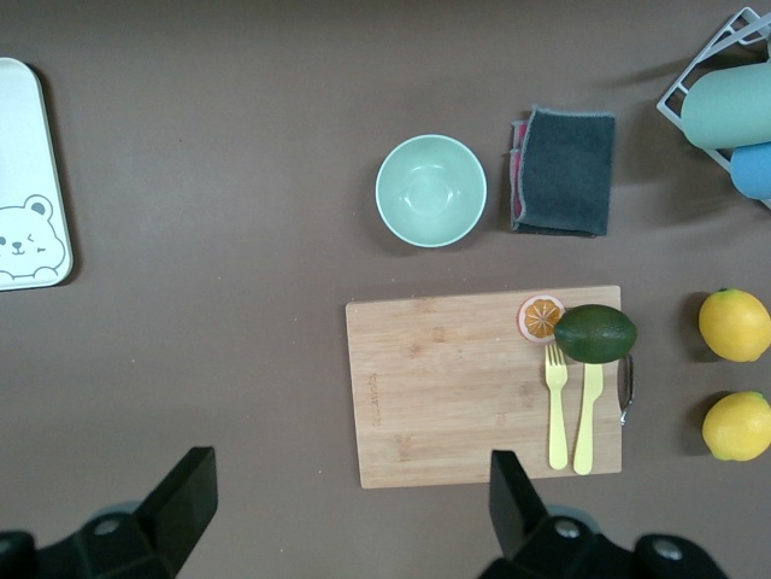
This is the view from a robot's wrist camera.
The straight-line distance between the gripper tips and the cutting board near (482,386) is 0.427 meters.
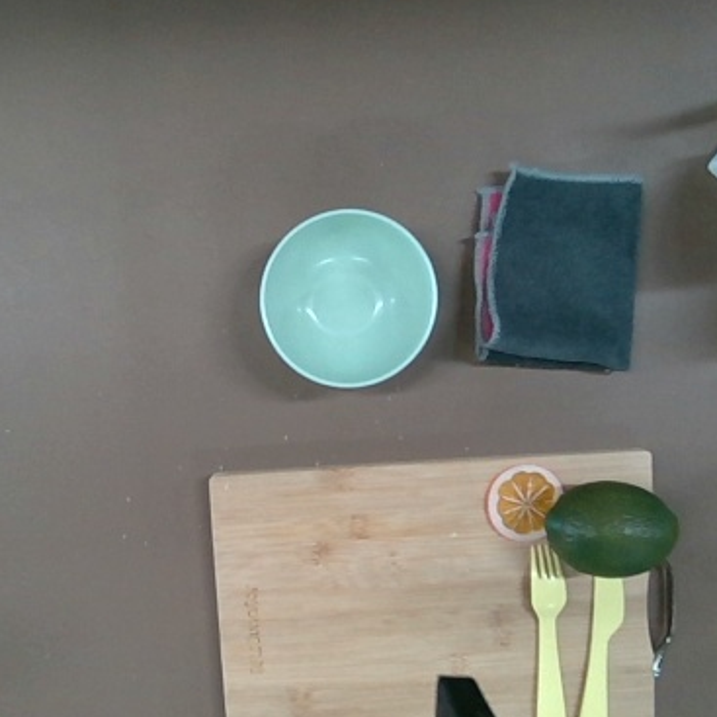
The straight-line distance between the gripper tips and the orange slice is 0.438 meters.
